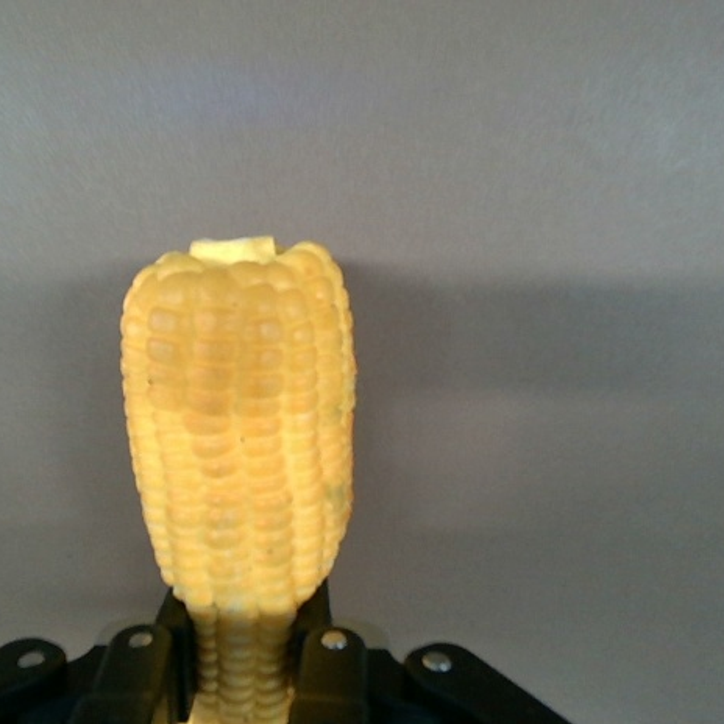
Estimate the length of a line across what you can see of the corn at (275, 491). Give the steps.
Actual size ~ 4.4 cm
Edge pixels: (141, 499), (351, 487)
Size in pixels = sqrt((351 - 141)**2 + (499 - 487)**2) = 210 px
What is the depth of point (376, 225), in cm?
15.3
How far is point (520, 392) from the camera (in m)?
0.16
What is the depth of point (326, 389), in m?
0.12
